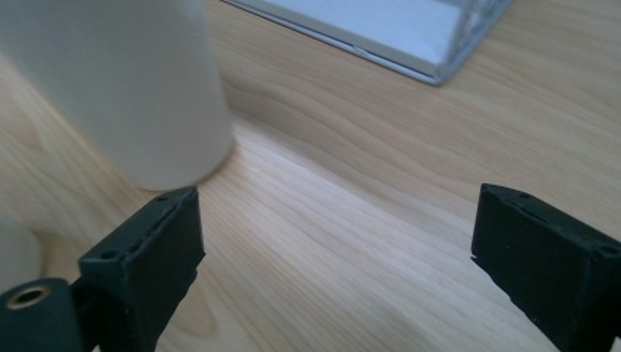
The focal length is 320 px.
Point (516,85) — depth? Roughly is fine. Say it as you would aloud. twenty centimetres
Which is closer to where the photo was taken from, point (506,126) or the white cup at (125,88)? the white cup at (125,88)
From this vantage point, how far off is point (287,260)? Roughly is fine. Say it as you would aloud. fourteen centimetres
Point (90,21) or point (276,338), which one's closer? point (90,21)
